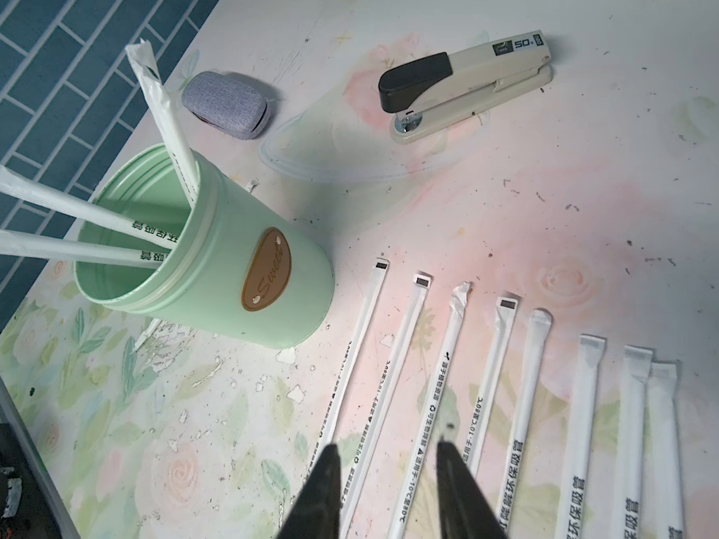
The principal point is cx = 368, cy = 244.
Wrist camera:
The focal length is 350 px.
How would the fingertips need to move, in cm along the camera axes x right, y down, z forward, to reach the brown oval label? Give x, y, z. (-7.9, -3.6, 15.5)
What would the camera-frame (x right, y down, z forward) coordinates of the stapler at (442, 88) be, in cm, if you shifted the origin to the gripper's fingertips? (5.6, -19.0, 21.9)
